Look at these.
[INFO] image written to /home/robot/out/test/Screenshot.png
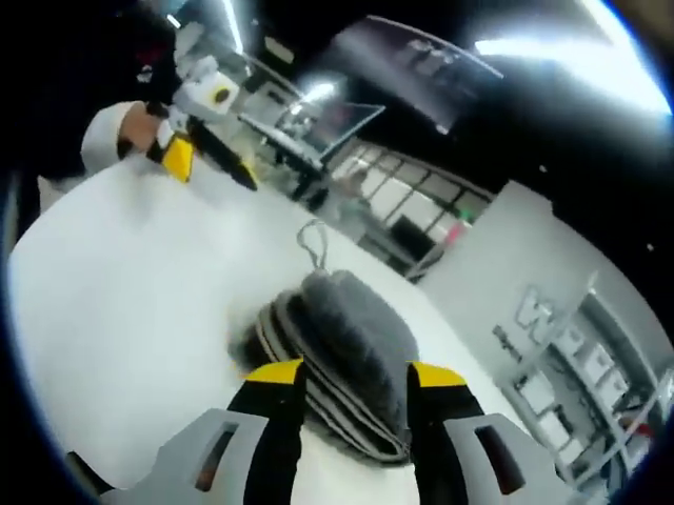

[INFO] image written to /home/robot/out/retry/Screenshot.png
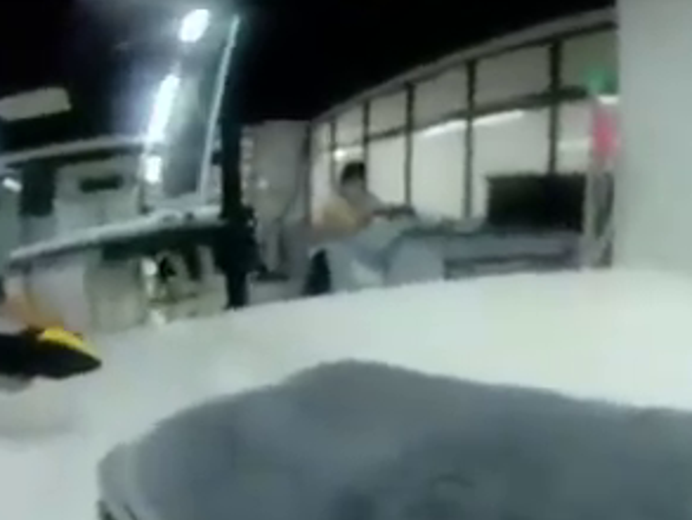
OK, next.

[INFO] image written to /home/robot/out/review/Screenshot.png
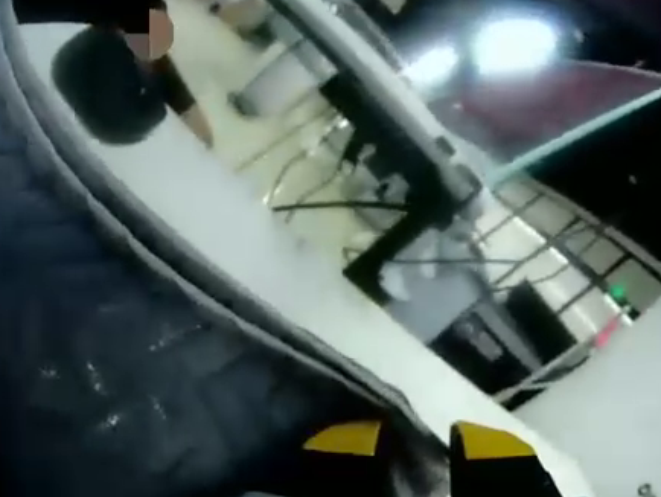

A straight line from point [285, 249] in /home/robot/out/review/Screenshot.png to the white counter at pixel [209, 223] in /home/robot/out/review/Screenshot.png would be 0.066m long.
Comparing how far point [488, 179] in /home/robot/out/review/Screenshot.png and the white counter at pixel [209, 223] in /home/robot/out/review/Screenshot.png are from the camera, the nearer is the white counter at pixel [209, 223] in /home/robot/out/review/Screenshot.png.
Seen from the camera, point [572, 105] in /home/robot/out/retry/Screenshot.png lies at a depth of 3.558m.
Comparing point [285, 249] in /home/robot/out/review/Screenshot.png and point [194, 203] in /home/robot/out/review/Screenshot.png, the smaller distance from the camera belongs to point [194, 203] in /home/robot/out/review/Screenshot.png.
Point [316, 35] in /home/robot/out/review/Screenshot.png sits 0.171m from the camera.
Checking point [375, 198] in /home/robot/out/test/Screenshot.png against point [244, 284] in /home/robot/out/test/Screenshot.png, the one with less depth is point [244, 284] in /home/robot/out/test/Screenshot.png.
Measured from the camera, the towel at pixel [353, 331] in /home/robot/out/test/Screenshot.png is 0.134m away.
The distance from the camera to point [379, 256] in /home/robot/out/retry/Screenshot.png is 2.537m.
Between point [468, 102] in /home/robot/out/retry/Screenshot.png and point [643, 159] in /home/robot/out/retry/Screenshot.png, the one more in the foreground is point [643, 159] in /home/robot/out/retry/Screenshot.png.
